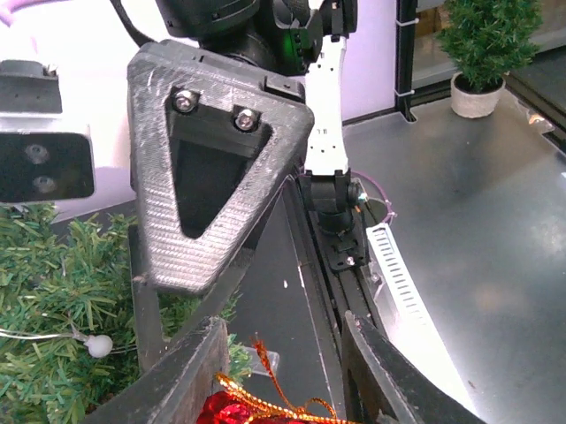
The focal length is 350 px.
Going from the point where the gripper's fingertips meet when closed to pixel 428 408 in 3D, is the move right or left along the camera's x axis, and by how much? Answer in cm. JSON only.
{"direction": "right", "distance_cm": 2.1}

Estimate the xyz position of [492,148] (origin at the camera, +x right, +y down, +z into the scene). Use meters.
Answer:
(0.426, -0.135, 0.703)

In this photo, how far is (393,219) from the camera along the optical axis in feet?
2.113

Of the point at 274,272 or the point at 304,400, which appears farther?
the point at 274,272

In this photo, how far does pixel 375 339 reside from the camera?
7.6cm

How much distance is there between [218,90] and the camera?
12.1cm

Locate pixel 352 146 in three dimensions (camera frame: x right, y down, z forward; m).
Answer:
(0.158, -0.158, 0.800)

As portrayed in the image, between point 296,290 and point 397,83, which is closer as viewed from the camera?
point 296,290

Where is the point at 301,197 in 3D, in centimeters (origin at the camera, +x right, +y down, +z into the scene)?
(3.6, -3.6, 73.7)

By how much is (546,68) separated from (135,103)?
1031 millimetres

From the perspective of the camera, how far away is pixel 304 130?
0.126m

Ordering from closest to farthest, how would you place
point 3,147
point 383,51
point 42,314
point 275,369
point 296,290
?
point 3,147
point 42,314
point 275,369
point 296,290
point 383,51

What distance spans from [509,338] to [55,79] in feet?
1.878

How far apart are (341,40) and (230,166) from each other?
402 mm

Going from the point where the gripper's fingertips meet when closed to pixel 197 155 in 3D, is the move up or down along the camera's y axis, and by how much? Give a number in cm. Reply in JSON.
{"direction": "up", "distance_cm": 5.5}

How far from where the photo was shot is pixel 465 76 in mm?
728

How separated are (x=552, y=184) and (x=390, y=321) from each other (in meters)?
0.402

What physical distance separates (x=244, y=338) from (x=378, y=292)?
0.227 metres

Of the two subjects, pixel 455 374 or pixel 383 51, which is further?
pixel 383 51

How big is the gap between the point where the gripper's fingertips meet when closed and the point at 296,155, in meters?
0.062

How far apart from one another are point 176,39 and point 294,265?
47.9cm

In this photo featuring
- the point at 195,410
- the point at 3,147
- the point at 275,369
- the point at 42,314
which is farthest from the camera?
the point at 275,369

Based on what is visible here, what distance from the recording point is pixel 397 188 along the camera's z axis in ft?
2.263

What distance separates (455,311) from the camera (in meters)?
0.512

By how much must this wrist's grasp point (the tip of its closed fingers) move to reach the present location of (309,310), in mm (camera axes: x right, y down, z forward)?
(40, 124, 471)

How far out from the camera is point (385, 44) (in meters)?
0.738

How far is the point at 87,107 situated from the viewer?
148 mm
